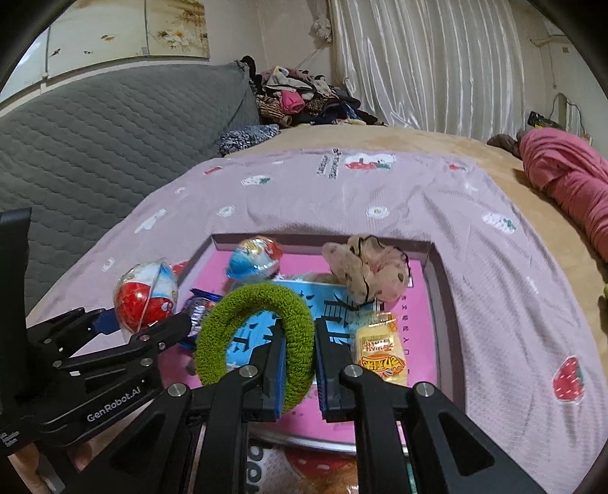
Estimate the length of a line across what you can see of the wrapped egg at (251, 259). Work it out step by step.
True span ≈ 5.4 cm
Endpoints: (232, 254), (278, 267)
Span in the image = √((278 − 232)² + (267 − 254)²) = 48 px
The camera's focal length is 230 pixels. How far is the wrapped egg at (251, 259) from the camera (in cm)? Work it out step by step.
Depth = focal length × true span ÷ span in the image = 230 × 5.4 ÷ 48 = 25.9 cm
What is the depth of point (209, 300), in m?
0.236
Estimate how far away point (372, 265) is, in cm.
21.1
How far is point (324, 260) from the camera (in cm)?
29.1
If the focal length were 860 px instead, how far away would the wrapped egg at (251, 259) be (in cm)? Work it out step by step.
Depth = focal length × true span ÷ span in the image = 860 × 5.4 ÷ 48 = 96.8 cm
